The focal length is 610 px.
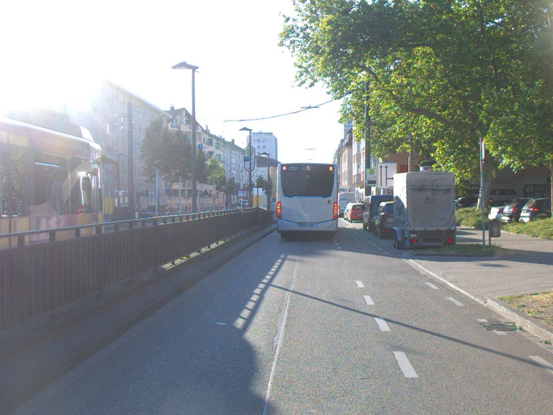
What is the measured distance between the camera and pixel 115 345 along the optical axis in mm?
6710

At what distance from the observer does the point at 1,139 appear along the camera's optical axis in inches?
431

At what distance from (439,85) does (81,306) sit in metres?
33.2

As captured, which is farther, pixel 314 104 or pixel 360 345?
pixel 314 104

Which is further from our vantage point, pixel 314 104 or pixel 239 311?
pixel 314 104

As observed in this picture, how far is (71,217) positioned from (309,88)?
27.0m

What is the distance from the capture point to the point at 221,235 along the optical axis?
18.5 meters

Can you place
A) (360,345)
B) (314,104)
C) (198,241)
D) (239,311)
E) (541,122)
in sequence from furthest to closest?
(314,104) > (541,122) > (198,241) > (239,311) > (360,345)

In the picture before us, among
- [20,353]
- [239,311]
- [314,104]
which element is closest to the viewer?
[20,353]

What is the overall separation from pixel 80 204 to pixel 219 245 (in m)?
3.97

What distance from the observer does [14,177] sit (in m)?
11.6

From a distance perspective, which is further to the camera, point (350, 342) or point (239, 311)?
point (239, 311)

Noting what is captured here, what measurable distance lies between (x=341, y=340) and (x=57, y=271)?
3211 mm

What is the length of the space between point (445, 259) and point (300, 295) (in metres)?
7.68

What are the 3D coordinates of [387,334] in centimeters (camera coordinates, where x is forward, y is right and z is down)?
(717, 131, 143)

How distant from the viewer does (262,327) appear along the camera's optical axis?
24.9ft

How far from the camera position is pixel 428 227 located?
19808mm

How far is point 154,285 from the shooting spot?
33.5ft

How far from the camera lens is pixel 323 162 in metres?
24.3

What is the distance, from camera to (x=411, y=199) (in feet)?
65.0

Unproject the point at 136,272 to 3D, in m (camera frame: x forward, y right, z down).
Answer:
(9.60, -2.16, 0.95)

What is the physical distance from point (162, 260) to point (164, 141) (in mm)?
41144

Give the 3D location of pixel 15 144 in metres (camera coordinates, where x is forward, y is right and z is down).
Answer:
(11.48, -4.76, -1.10)
